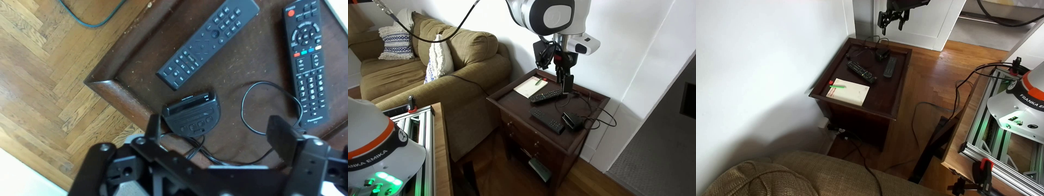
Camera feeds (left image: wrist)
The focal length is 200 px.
> Tell me the distance from the viewpoint to the black appliance located at (190, 117). Roughly is fine.
329 millimeters.
> How wide is the black appliance located at (190, 117) where the fingers would close on it? Roughly is fine.
92 millimeters.
